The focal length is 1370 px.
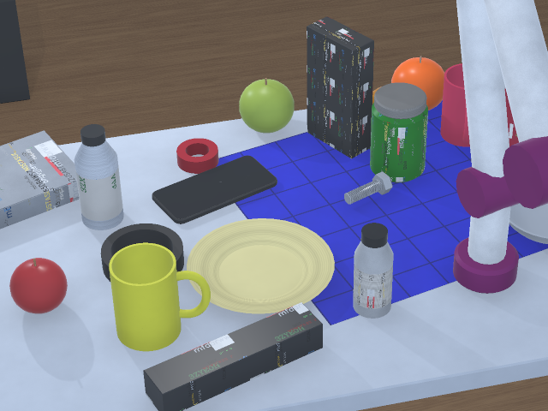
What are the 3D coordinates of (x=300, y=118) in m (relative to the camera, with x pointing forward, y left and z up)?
(1.932, -0.037, 0.122)

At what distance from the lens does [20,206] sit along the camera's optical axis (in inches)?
68.72

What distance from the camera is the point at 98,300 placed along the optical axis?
163.4 centimetres

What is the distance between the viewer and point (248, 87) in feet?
6.167

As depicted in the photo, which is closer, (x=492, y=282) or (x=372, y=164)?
(x=492, y=282)

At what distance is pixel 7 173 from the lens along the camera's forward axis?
1.790m

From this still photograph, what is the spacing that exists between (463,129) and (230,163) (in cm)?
31.7

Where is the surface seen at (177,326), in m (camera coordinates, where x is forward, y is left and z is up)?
(1.572, 0.110, -0.139)

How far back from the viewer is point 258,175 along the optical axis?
1.812 metres

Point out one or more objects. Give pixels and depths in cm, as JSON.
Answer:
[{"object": "phone", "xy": [214, 189], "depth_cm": 178.9}]

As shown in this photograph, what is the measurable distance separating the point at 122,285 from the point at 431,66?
0.616 m

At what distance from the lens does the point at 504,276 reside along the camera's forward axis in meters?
1.614

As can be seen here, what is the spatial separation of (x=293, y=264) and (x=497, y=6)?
20.15 inches

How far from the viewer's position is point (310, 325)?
153.6 cm

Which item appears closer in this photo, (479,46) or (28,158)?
(479,46)

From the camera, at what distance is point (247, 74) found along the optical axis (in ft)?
11.187

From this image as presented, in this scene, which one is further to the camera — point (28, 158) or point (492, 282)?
point (28, 158)

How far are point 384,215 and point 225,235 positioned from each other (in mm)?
208
